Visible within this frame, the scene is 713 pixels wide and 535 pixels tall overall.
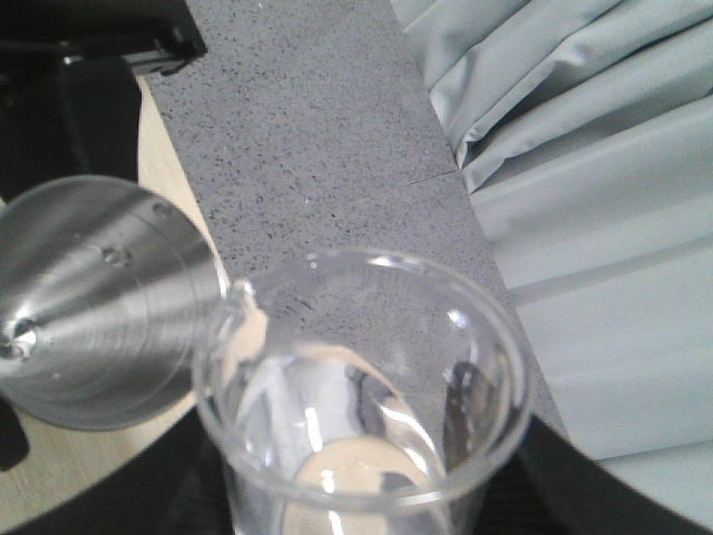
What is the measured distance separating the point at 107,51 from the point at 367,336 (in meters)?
0.10

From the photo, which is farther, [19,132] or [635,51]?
[635,51]

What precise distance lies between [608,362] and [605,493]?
0.50 m

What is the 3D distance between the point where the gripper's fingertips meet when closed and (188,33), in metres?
0.12

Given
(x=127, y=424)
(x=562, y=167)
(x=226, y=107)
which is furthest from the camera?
(x=562, y=167)

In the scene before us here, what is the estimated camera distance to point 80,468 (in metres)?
0.20

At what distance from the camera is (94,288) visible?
0.11m

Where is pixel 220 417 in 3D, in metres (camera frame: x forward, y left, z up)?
(0.090, 0.023, -0.027)

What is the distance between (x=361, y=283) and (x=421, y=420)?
33 mm

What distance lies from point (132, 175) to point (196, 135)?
19.1 cm

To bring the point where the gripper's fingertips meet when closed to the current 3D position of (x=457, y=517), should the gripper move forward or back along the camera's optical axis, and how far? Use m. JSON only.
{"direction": "back", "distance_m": 0.030}

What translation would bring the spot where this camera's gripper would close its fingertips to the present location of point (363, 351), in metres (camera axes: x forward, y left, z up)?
(-0.008, 0.000, 0.013)

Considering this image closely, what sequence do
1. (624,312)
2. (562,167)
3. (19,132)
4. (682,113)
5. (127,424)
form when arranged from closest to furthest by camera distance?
(127,424), (19,132), (682,113), (562,167), (624,312)

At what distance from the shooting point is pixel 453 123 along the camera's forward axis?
21.22 inches

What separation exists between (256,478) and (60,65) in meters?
0.09

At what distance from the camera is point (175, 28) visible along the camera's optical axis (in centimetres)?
15.9

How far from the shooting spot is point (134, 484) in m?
0.07

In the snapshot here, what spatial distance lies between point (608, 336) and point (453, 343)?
484 millimetres

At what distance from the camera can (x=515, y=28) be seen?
0.48 m

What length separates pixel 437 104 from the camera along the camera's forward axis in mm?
547

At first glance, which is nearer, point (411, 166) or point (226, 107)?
point (226, 107)

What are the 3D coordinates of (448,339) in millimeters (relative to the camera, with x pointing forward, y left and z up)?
(97, -16, -15)

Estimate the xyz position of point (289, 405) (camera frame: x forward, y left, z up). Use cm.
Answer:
(10.9, 1.4, -3.0)

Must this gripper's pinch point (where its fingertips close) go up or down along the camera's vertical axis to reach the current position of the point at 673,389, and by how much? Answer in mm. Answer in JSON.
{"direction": "down", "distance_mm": 86}

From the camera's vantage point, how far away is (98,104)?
0.399ft

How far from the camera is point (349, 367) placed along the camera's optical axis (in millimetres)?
111

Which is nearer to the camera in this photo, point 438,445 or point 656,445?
point 438,445
